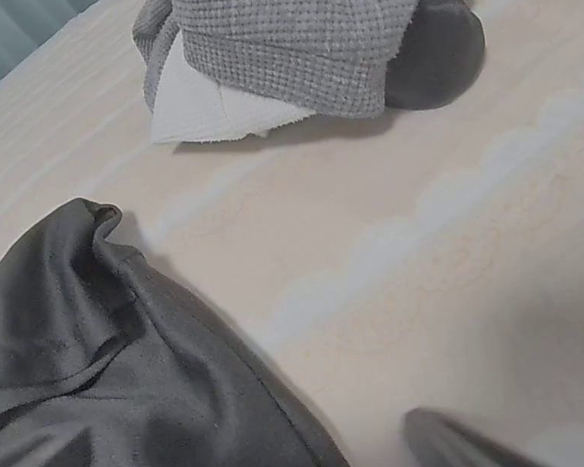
### Tell me the distance from the viewpoint to point [329, 111].
137 mm

### Tell me the distance from the viewpoint to point [394, 343].
107 mm

### Tell me the distance from the viewpoint to point [277, 289].
130 mm

### Tell me the distance from the viewpoint to point [230, 71].
143 mm

